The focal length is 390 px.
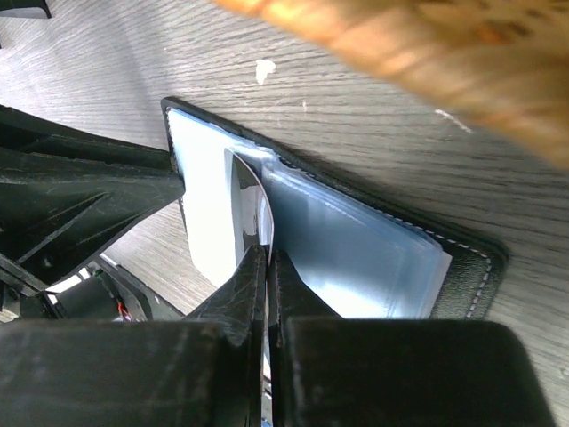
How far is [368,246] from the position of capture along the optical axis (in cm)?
12.1

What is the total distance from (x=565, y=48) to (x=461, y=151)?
28mm

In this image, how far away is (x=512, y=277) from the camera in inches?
3.85

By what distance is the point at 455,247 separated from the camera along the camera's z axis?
4.06 inches

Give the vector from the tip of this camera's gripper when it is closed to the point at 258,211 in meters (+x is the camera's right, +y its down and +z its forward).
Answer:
(-0.004, -0.018, 0.005)

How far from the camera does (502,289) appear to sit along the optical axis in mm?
101

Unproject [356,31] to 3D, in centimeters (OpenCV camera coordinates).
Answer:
(1.8, -4.6, 9.8)

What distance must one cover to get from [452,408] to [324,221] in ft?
0.331

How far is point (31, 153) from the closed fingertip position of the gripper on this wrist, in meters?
0.109

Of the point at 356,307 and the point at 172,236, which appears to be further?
the point at 172,236

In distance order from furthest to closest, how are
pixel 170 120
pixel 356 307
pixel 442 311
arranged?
pixel 170 120 > pixel 356 307 > pixel 442 311

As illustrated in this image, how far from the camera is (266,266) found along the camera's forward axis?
5.00 inches

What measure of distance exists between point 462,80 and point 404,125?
1.9 centimetres

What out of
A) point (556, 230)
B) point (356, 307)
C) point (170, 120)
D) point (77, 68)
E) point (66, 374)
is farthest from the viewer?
point (77, 68)

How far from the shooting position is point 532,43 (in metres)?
0.074

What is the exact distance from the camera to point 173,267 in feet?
0.968

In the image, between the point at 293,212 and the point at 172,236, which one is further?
the point at 172,236

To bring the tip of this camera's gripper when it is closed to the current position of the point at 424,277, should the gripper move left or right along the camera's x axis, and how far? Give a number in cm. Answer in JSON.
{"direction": "right", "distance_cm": 4.6}

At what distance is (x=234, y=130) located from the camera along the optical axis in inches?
6.06

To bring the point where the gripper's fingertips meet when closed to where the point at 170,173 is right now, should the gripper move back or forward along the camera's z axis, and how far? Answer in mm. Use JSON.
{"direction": "forward", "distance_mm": 41}

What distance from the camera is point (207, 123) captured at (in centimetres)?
16.4

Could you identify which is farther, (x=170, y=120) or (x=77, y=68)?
(x=77, y=68)

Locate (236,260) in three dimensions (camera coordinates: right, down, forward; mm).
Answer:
(-23, 22, 183)

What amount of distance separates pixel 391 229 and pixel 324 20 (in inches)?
2.40

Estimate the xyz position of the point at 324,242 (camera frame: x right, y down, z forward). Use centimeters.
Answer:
(1.4, 1.0, 13.4)

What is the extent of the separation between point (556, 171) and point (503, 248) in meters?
0.023

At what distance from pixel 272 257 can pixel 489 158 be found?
74 mm
